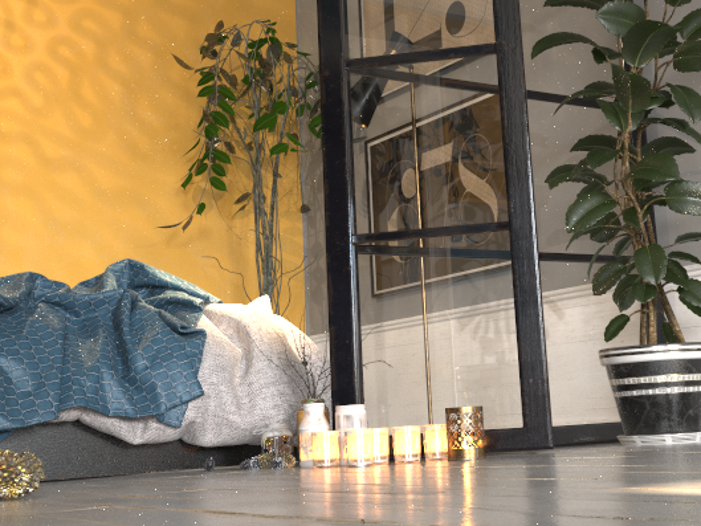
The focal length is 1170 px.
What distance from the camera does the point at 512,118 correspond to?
11.4 feet

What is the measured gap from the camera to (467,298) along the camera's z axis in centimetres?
347

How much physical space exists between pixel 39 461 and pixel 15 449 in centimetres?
94

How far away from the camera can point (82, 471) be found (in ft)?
11.9

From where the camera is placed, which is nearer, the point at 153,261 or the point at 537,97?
the point at 537,97

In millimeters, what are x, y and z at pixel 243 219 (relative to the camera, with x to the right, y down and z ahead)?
(-579, -241, 6434)

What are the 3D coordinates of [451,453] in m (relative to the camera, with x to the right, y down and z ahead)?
(0.28, 0.51, 3.23)

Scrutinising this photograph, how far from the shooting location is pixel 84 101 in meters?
6.06

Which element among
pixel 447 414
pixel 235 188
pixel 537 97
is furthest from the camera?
pixel 235 188

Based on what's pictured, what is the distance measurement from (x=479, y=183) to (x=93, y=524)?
2083 millimetres

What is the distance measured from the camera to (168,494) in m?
2.35

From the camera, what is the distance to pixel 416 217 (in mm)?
3539

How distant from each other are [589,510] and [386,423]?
214 cm

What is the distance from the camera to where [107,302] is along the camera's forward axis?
151 inches

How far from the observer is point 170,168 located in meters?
6.25

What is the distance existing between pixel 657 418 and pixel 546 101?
1220mm

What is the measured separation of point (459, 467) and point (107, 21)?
13.4ft

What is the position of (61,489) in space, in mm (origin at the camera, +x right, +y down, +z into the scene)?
(-692, 541, 2956)

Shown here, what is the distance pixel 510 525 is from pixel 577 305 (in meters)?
2.92

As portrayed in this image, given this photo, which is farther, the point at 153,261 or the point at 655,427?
the point at 153,261

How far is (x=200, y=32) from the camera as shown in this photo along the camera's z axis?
21.2 ft

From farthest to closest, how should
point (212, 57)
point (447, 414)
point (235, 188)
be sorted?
point (235, 188), point (212, 57), point (447, 414)

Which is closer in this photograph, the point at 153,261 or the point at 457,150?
the point at 457,150
